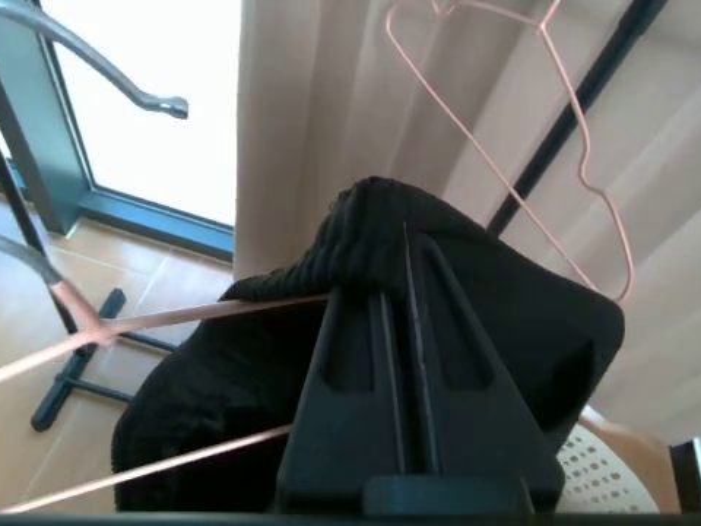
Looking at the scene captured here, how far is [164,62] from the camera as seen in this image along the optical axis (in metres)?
1.066

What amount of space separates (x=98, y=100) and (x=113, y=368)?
70.6 centimetres

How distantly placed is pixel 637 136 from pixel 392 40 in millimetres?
397

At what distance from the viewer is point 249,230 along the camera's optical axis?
1133mm

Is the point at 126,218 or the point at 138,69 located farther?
the point at 126,218

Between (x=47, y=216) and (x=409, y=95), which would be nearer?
(x=409, y=95)

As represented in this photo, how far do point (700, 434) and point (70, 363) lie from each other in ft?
5.649

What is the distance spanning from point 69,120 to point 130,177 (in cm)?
21.8

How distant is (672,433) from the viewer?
1324mm

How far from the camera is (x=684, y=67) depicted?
1.994 feet

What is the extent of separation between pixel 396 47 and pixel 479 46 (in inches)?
4.84

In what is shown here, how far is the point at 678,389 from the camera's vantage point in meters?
1.157

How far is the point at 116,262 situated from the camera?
55.59 inches

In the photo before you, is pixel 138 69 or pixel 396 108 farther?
pixel 138 69

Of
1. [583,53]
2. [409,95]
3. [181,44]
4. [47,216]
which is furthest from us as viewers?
[47,216]

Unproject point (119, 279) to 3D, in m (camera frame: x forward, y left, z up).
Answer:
(1.378, 0.683, -0.051)

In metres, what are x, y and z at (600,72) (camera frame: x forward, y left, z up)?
(0.456, -0.246, 0.187)

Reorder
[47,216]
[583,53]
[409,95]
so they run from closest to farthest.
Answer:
[583,53]
[409,95]
[47,216]

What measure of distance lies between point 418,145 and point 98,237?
1.093m

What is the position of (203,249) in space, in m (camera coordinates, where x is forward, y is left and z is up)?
(1.460, 0.457, 0.042)

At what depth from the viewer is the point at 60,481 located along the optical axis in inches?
41.66

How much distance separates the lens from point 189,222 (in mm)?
1470

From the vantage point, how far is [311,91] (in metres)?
0.816
